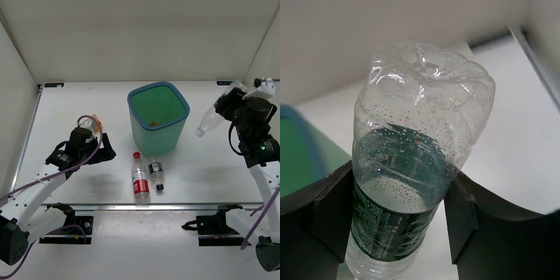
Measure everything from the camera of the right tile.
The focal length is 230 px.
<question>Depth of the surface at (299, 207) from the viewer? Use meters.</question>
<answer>around 0.072 m</answer>
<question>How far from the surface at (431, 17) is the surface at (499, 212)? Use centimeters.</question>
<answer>around 57.4 cm</answer>
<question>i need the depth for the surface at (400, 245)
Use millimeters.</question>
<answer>around 126 mm</answer>
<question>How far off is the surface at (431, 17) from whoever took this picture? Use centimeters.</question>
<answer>around 54.9 cm</answer>
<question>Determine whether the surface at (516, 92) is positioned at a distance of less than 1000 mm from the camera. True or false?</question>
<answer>true</answer>
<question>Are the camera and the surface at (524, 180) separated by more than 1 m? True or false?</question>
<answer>false</answer>
